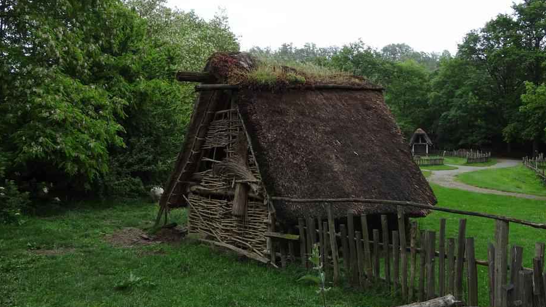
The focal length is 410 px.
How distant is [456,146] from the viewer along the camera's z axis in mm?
51267

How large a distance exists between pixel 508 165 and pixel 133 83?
35.4 m

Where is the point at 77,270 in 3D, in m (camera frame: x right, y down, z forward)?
(-3.77, 2.24, 8.08)

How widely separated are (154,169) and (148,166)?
42 centimetres

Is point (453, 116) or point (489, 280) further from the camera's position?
point (453, 116)

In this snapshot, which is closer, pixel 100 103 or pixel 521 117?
pixel 100 103

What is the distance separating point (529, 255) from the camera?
367 inches

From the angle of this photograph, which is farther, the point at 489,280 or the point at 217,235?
the point at 217,235

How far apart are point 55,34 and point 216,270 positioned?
30.2ft

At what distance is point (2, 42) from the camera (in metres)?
12.6

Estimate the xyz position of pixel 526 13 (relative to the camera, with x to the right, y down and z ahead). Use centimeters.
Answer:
(2726, -1505, 4353)

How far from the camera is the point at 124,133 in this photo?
1887 centimetres

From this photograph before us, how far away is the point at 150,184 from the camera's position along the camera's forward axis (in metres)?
19.1

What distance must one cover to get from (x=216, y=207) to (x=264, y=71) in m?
3.55

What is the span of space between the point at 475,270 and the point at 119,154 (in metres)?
16.5

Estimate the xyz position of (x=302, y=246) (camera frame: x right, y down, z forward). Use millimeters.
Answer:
(545, 1680, 7484)

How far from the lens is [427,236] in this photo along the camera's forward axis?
5.47 metres

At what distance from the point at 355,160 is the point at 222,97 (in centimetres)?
370

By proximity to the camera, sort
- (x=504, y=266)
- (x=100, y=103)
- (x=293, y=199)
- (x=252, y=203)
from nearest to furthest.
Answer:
(x=504, y=266), (x=293, y=199), (x=252, y=203), (x=100, y=103)

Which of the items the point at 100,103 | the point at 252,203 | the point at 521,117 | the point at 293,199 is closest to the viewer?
the point at 293,199

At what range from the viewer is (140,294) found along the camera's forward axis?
6674mm

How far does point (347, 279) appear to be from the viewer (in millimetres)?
6709

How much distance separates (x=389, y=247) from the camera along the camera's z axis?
6272mm
